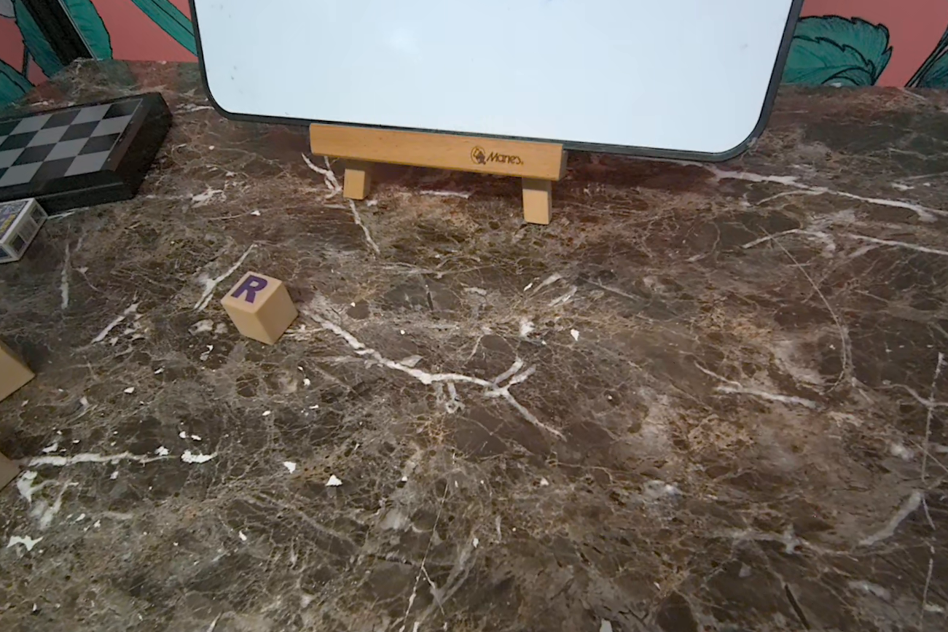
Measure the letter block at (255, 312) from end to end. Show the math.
Physical size ≈ 4.0 cm
Opposite edges: (239, 330), (283, 283)
Size in pixels = √((283 − 239)² + (330 − 283)²) = 64 px
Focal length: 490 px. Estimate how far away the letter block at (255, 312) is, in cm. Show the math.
Depth = focal length × physical size / size in pixels = 490 × 4.0 / 64 = 30.6 cm
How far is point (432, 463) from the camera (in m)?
0.264
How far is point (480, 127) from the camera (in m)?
0.340
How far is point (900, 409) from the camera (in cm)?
25.4
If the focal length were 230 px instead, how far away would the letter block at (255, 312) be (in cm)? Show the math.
Depth = focal length × physical size / size in pixels = 230 × 4.0 / 64 = 14.4 cm
